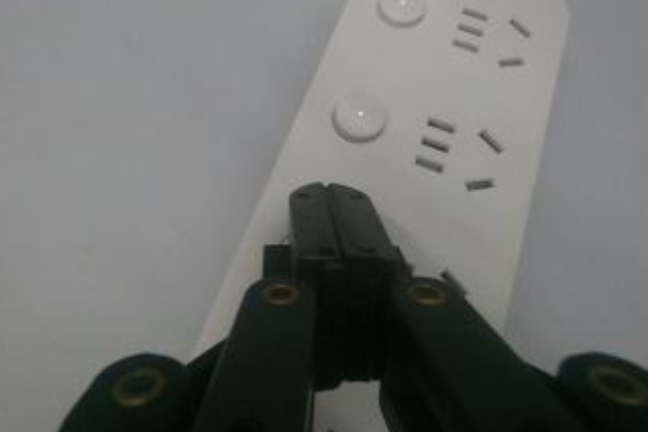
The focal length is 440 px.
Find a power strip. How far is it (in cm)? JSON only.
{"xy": [418, 127], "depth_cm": 12.2}
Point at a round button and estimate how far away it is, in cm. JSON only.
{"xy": [359, 111], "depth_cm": 12.1}
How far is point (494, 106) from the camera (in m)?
0.12
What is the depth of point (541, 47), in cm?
13.1
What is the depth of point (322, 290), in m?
0.07
